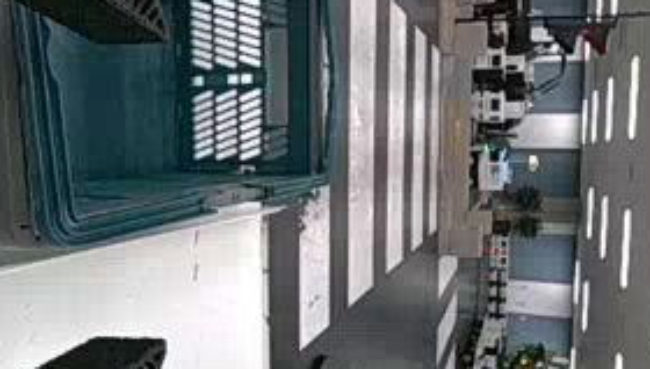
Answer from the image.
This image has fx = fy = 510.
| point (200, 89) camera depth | 0.51 m. |
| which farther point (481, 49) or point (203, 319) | Point (481, 49). |
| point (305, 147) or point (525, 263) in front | Point (305, 147). |
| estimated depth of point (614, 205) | 8.69 m. |
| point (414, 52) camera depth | 4.87 m. |
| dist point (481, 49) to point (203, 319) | 6.53 m. |
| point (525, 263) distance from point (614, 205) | 4.79 m. |
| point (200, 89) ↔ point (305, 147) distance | 0.13 m. |
